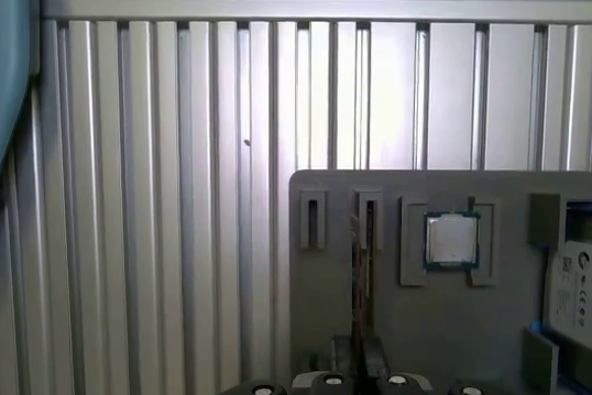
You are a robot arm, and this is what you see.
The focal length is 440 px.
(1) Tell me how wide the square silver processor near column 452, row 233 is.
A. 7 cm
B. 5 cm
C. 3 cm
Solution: C.
